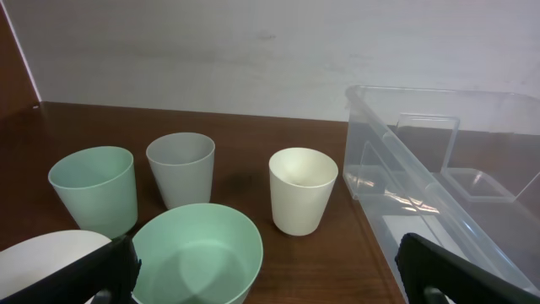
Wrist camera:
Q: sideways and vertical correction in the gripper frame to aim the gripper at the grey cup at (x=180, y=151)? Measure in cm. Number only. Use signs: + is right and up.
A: -11.7, -8.4
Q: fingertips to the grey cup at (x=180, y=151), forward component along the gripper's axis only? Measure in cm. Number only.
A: 25.1
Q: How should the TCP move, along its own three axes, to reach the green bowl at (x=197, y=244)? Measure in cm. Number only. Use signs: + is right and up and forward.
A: -8.0, -15.0, 15.5
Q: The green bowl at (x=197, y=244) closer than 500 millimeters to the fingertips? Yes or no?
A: Yes
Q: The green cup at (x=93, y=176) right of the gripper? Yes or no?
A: No
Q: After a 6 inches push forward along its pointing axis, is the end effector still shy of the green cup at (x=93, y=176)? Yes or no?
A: Yes
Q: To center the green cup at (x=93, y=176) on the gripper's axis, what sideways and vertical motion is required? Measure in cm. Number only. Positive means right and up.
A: -20.5, -9.0
